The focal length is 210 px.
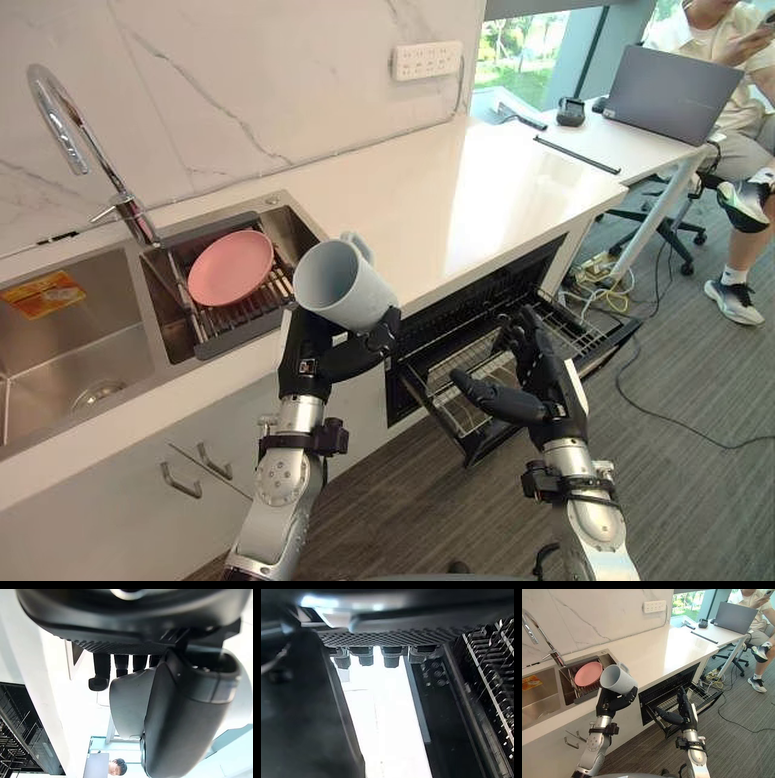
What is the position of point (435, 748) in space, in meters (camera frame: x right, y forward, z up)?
(0.082, 0.352, -0.112)

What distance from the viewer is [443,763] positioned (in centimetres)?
33.8

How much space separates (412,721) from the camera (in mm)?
342

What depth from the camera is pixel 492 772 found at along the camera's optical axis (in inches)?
13.39

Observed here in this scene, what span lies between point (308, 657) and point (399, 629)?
0.090ft

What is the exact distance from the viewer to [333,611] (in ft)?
0.176

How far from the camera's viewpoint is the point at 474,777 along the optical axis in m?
0.331

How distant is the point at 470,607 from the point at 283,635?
0.154 ft

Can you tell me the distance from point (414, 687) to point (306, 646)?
0.384 m

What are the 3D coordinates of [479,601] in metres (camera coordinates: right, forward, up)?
(0.022, 0.053, 0.020)

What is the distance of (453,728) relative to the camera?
0.380 meters

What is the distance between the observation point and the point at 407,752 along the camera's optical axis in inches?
12.14

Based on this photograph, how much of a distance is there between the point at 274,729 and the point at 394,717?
0.299 m

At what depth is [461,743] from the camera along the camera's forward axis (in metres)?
0.364

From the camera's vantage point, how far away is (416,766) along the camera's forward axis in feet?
0.972

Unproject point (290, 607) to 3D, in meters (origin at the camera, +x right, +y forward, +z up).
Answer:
(-0.024, 0.052, 0.019)

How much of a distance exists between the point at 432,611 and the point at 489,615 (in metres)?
0.016

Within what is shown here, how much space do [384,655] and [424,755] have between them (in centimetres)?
22.5
